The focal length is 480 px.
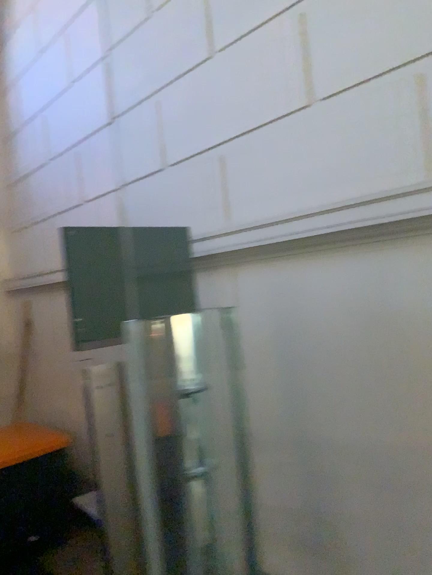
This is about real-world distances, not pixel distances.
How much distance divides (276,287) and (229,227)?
34cm

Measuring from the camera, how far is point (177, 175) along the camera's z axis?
92.9 inches

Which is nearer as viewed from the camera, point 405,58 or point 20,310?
point 405,58

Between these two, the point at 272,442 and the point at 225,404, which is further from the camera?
the point at 225,404

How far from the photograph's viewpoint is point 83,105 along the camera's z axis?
3.04m

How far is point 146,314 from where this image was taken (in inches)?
79.5

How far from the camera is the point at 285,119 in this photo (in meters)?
1.92

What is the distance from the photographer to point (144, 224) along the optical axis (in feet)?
8.26

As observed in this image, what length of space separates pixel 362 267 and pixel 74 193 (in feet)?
6.85

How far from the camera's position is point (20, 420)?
373 centimetres

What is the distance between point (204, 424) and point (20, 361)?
86.8 inches

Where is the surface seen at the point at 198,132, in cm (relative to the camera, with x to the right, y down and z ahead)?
(-8, -70, 225)

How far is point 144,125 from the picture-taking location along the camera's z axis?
8.43 feet

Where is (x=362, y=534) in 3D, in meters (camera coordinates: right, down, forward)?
(0.53, 0.92, 1.74)

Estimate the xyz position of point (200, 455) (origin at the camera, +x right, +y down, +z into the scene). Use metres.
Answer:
(-0.07, 0.80, 2.20)

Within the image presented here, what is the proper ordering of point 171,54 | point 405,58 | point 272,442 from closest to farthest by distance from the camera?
point 405,58
point 272,442
point 171,54

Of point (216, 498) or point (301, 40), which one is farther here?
point (216, 498)

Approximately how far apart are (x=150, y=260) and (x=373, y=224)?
782mm

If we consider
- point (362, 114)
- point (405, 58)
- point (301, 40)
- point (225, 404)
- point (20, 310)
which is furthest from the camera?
point (20, 310)

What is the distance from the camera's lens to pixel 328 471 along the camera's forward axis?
6.05ft

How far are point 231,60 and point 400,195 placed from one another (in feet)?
3.47

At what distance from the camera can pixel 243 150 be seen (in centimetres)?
212

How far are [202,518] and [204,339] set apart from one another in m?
0.82
